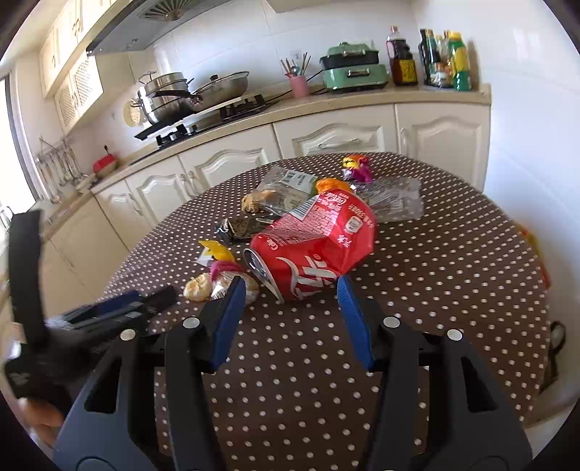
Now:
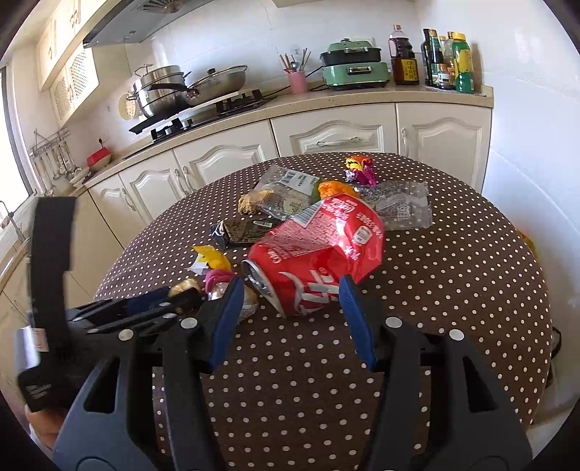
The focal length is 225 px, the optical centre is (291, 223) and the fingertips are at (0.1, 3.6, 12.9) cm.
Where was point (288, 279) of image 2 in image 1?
[284, 264]
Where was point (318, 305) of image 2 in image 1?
[313, 289]
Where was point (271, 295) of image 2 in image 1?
[270, 281]
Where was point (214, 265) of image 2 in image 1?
[219, 257]
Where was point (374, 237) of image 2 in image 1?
[365, 226]
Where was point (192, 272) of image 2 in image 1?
[198, 264]
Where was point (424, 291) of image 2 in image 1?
[416, 278]
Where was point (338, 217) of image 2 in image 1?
[331, 209]
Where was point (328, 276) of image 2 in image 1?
[322, 262]
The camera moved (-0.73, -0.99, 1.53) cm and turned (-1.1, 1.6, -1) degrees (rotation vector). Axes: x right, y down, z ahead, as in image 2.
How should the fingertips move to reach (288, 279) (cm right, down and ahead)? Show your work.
Same point in image 1: (284, 264)
Lens distortion: small
Corrected for the turn = (284, 264) rotated by (1.1, -1.6, 1) degrees = (277, 259)
Disparity in y = 259 − 279 = -20 px
Pixels from centre = 259 − 223 = 36 px
Depth = (focal length × move down − pixels from centre × move ahead) ÷ disparity = (225 × (-0.99) − 36 × 1.53) ÷ (-20) = (-222.75 − 55.08) ÷ (-20) = -277.83 ÷ (-20) = 13.9 cm
Right of the camera = (x − centre x) × depth ÷ focal length = (288 − 291) × 13.9 ÷ 225 = -0.2 cm
Down from the camera = (y − centre y) × depth ÷ focal length = (279 − 223) × 13.9 ÷ 225 = 3.5 cm
From the fingertips = (right, down, depth) − fingertips = (-0.2, 3.5, 13.9) − (0.1, 3.6, 12.9) = (-0.3, -0.1, 1.0) cm
Between the fingers? maybe
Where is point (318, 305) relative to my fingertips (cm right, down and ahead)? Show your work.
Same point in image 1: (313, 289)
Lens distortion: too large to triangulate
Depth by eye ≈ 14.0 cm
Right of the camera ≈ 1.8 cm
Down from the camera ≈ 5.4 cm
From the fingertips = (right, down, depth) − fingertips = (1.8, 5.4, 14.0) − (0.1, 3.6, 12.9) = (1.7, 1.8, 1.1) cm
Between the fingers? no
